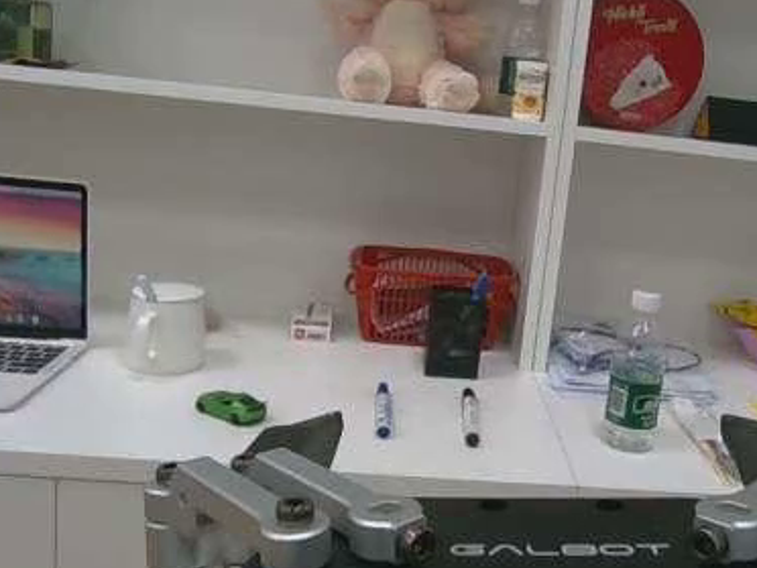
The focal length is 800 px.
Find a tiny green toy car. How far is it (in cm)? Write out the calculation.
Location: (239, 408)
Edge pixels: (196, 408), (265, 408)
Size in pixels = 265 - 196 = 69 px
Actual size ≈ 7.8 cm
Distance = focal length · actual size / size in pixels = 800 · 7.8 / 69 = 90.4 cm
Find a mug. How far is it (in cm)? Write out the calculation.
Location: (165, 316)
Edge pixels: (164, 284), (164, 373)
Size in pixels = 373 - 284 = 89 px
Actual size ≈ 10.8 cm
Distance = focal length · actual size / size in pixels = 800 · 10.8 / 89 = 97.1 cm
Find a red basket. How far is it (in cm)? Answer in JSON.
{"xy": [391, 279], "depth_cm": 113.7}
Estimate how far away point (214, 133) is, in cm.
125.3
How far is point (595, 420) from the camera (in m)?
0.973
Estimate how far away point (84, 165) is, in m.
1.244
